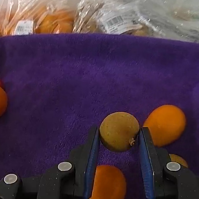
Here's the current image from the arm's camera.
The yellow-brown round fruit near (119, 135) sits 11 centimetres from the camera.
